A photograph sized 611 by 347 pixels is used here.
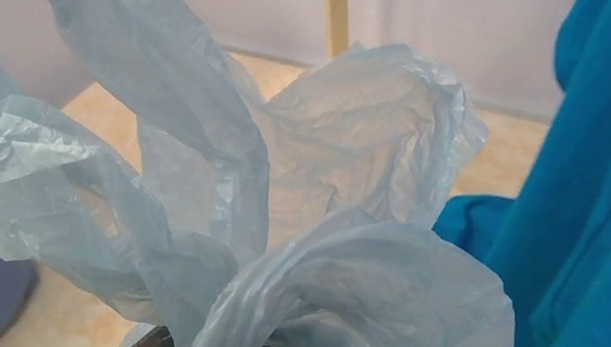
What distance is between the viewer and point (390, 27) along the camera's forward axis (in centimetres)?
79.2

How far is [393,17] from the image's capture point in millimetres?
780

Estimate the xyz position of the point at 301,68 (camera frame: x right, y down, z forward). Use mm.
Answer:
(-11, -159, 865)

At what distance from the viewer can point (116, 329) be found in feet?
1.819

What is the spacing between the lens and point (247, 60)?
899mm

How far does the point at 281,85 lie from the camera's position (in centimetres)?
84.0

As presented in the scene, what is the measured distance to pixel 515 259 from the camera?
0.319 metres

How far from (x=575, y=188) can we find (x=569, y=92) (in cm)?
4.3

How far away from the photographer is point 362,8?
0.795 m

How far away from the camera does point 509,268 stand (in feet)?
1.068

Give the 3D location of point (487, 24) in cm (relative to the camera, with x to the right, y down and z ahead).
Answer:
(21.9, -18.0, 72.6)

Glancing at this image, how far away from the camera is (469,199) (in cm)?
57.8

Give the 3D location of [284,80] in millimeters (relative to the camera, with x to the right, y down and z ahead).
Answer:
(-35, -139, 847)
